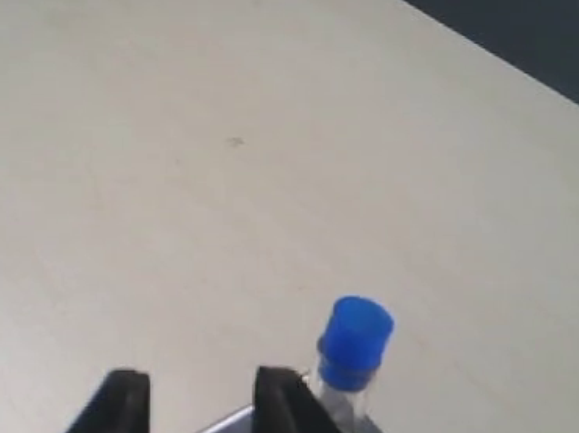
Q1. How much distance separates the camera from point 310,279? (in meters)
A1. 0.321 m

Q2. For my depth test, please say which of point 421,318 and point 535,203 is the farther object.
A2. point 535,203

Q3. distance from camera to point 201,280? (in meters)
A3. 0.311 m

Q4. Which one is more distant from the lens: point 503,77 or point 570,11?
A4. point 570,11

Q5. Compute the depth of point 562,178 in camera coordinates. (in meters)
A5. 0.397 m

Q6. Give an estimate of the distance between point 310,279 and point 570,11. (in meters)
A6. 0.578 m

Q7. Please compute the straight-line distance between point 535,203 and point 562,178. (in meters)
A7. 0.028 m

